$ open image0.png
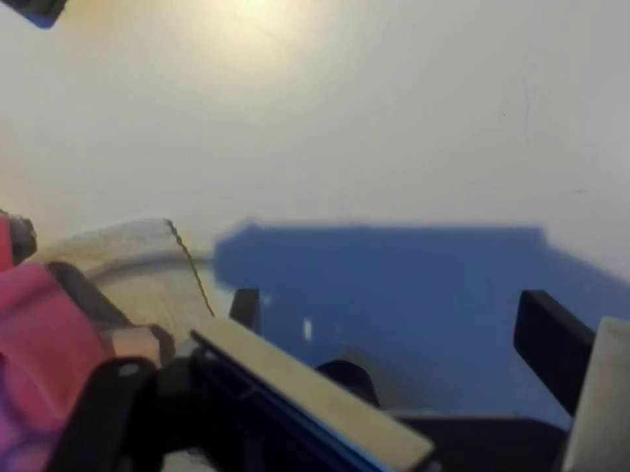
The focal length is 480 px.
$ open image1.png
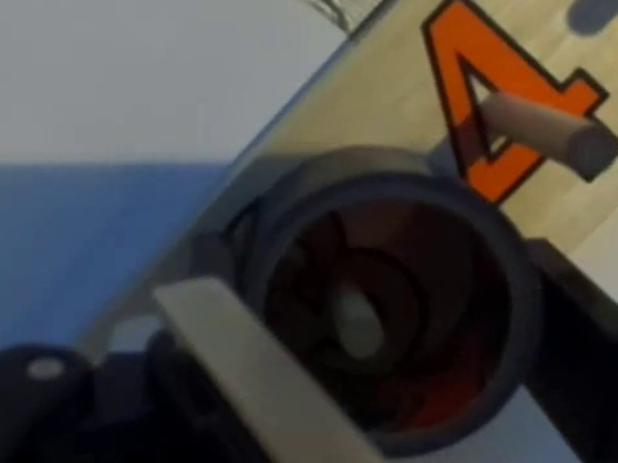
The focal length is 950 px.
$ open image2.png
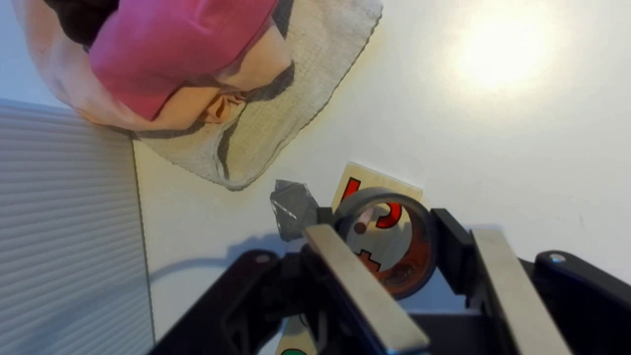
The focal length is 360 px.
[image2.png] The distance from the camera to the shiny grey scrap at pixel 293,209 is 27cm.
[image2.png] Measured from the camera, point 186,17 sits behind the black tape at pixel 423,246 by 3cm.
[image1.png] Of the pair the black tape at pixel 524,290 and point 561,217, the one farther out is point 561,217.
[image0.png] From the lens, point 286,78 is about 27cm away.
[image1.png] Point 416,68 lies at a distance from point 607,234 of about 5cm.
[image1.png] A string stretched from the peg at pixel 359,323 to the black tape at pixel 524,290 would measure 3cm.
